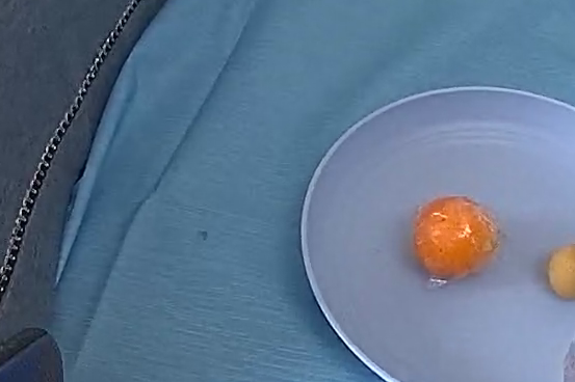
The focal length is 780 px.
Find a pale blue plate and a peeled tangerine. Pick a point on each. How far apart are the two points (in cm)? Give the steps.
Pale blue plate: pixel (481, 345), depth ≈ 34.1 cm
Peeled tangerine: pixel (458, 237), depth ≈ 35.1 cm
Difference across the image ≈ 5.0 cm
Depth difference = 35.1 - 34.1 = 1.0 cm
Total distance = √(difference across the image² + depth difference²) = √(5.0² + 1.0²) = 5.1 cm
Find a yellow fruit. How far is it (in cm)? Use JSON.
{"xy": [574, 265], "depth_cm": 35.1}
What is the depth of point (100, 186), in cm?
40.6
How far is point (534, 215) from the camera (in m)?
0.39
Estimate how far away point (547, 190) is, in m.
0.40
